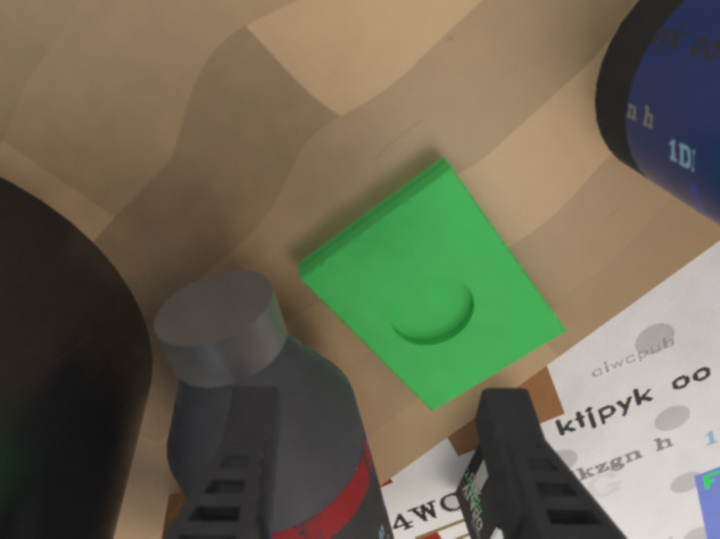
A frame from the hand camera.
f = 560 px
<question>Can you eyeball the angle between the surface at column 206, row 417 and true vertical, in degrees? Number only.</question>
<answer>51</answer>
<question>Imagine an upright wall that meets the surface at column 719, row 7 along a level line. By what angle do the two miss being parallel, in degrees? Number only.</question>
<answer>0</answer>
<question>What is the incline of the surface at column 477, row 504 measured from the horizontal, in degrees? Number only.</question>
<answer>90</answer>
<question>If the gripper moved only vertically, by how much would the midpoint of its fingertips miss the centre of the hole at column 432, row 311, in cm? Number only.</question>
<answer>2.6</answer>
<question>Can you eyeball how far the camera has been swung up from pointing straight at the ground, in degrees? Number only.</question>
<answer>33</answer>
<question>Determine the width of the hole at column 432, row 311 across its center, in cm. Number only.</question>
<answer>2.6</answer>
